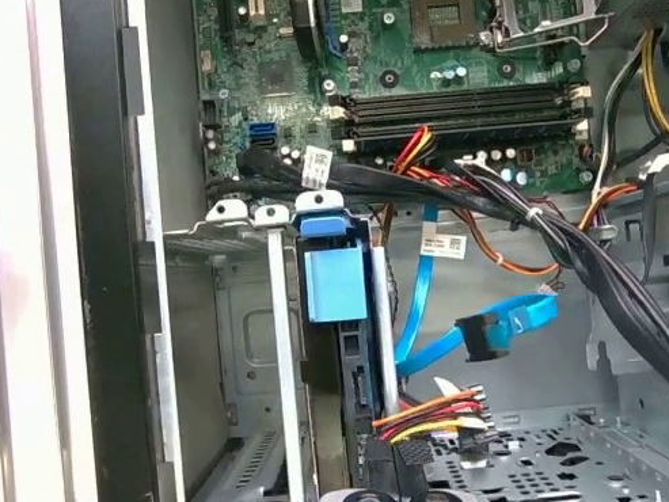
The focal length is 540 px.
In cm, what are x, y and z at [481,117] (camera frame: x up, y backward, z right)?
(8.4, -33.6, 9.2)

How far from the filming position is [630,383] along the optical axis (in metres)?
0.316

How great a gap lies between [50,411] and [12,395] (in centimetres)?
2.8

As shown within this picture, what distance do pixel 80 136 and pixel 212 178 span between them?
136 millimetres

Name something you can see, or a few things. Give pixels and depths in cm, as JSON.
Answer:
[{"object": "disk", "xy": [337, 285], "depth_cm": 19.8}]

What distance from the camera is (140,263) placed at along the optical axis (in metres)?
0.187

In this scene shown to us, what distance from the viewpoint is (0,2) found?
1.225 ft

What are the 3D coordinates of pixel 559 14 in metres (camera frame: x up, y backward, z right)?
(0.150, -0.335, 0.143)

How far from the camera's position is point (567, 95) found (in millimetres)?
324

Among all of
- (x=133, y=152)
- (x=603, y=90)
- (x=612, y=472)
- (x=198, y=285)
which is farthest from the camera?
(x=603, y=90)

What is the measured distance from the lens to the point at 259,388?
350 mm

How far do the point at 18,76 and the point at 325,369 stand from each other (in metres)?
0.314

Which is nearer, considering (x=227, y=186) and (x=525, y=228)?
(x=227, y=186)

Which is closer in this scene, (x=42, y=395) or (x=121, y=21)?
(x=121, y=21)

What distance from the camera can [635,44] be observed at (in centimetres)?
34.0

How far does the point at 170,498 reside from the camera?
18.6 cm

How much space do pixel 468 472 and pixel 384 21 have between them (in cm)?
27.5

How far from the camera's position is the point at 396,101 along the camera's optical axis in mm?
335
